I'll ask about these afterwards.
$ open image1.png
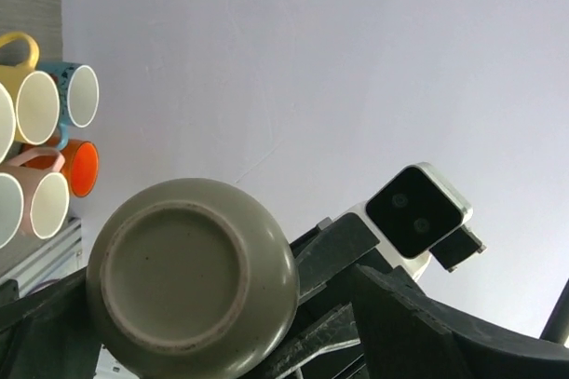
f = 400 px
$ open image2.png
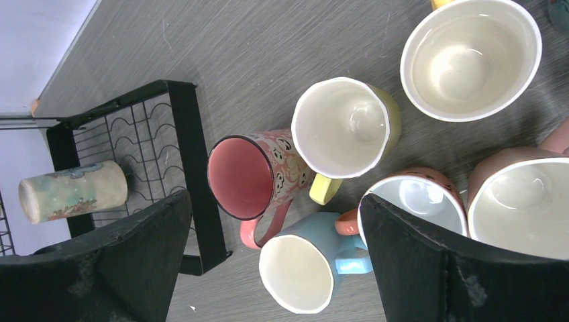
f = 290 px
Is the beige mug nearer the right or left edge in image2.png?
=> right
